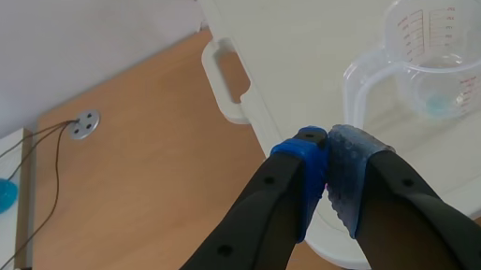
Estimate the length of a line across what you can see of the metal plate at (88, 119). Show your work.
Real size ≈ 7.6 cm
Edges: (71, 137), (98, 111)
Size in the image = sqrt((98 - 71)^2 + (137 - 111)^2) = 37 px
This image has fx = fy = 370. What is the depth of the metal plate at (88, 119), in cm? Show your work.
Distance from the camera = focal length * real size / size in the image = 370 * 7.6 / 37 = 76.0 cm
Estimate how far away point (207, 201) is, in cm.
59.8
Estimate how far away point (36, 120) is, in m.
0.83
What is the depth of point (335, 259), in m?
0.29
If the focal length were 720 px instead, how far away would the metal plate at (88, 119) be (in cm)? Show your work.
Distance from the camera = focal length * real size / size in the image = 720 * 7.6 / 37 = 147.9 cm
